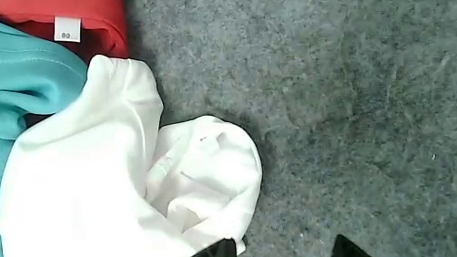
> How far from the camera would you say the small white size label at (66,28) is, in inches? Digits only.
8.8
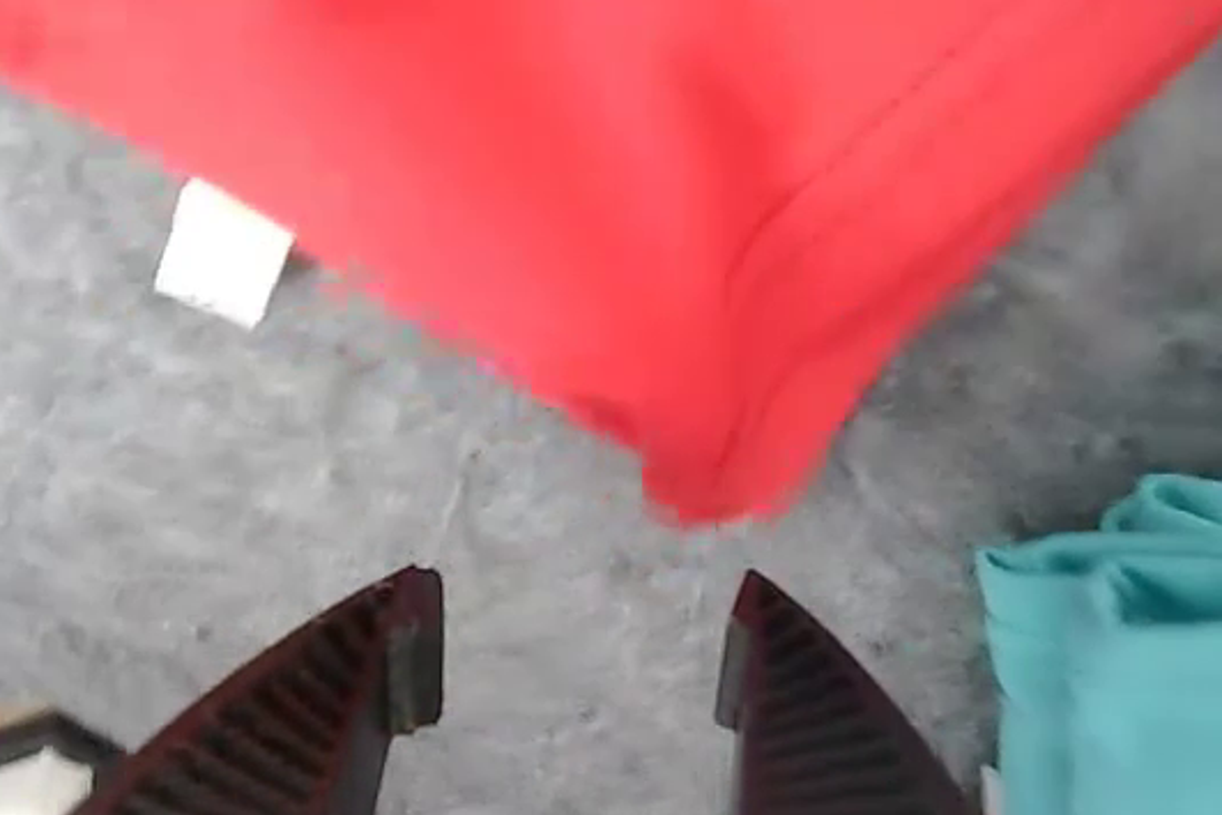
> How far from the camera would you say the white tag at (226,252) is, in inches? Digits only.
5.8
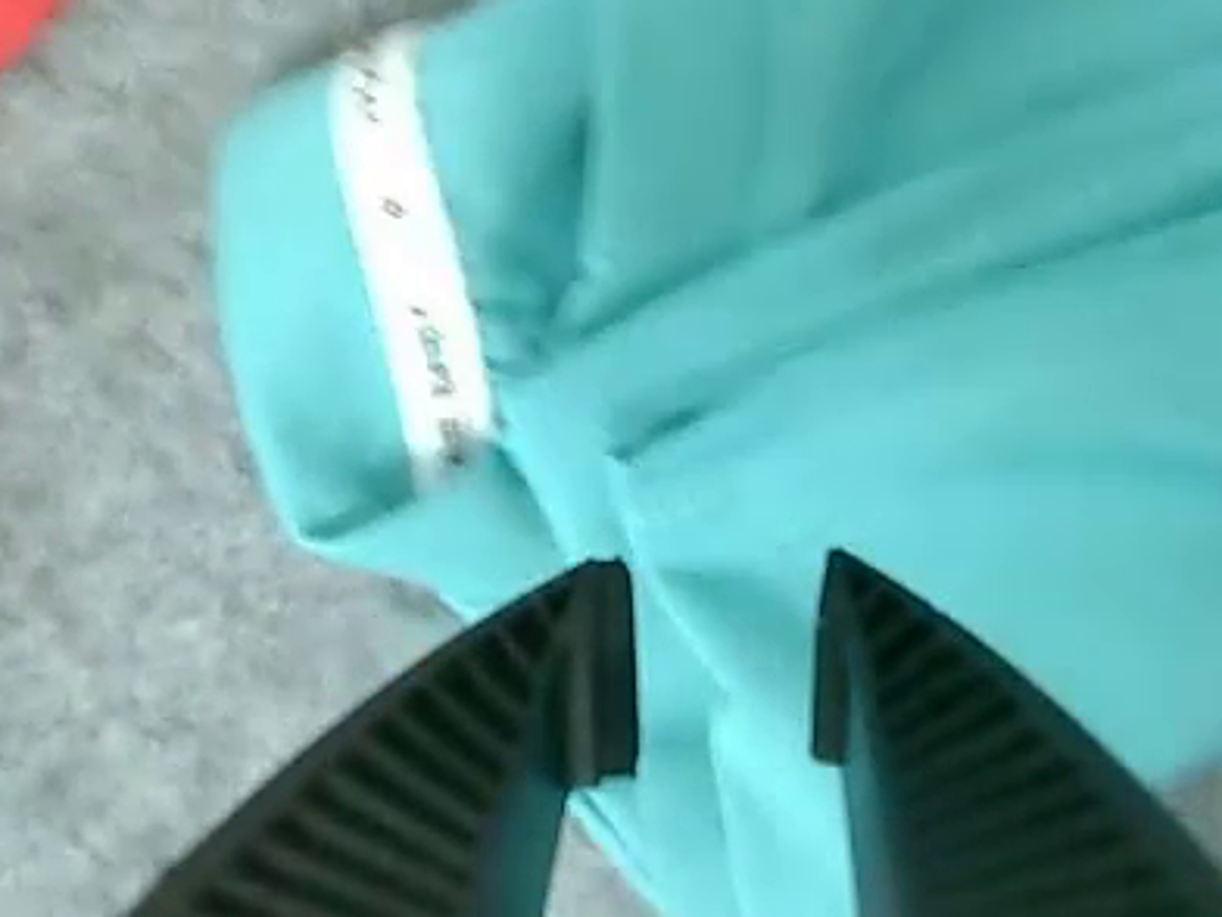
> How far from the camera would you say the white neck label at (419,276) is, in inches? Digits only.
6.6
